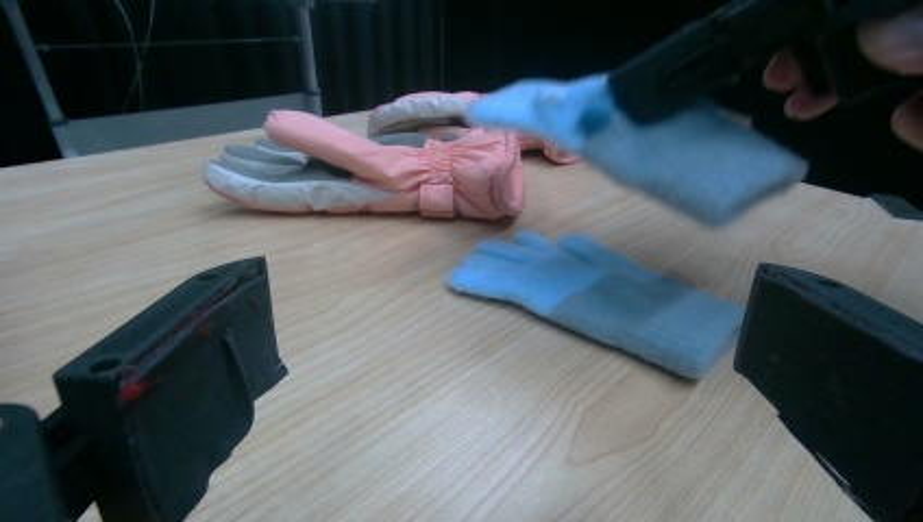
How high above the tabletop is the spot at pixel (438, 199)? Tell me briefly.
The spot at pixel (438, 199) is 0.018 metres above the tabletop.
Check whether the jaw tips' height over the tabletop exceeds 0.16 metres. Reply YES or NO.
NO
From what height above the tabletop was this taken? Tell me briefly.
The camera is 0.133 metres above the tabletop.
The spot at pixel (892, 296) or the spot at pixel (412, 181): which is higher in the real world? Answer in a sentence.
Of the spot at pixel (892, 296) and the spot at pixel (412, 181), the spot at pixel (412, 181) is higher.
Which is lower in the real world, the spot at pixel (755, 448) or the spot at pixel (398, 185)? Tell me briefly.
The one that's lower is the spot at pixel (755, 448).
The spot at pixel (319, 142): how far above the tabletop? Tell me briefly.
The spot at pixel (319, 142) is 0.049 metres above the tabletop.
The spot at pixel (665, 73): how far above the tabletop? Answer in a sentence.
Measured up from the tabletop, the spot at pixel (665, 73) is at 0.108 metres.
